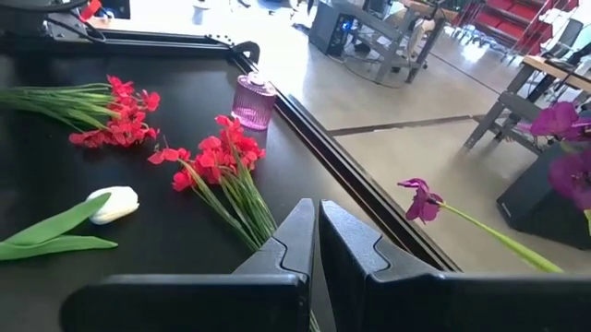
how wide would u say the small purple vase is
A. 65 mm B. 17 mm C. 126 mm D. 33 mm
A
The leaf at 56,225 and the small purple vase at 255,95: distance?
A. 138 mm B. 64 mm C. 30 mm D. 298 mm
D
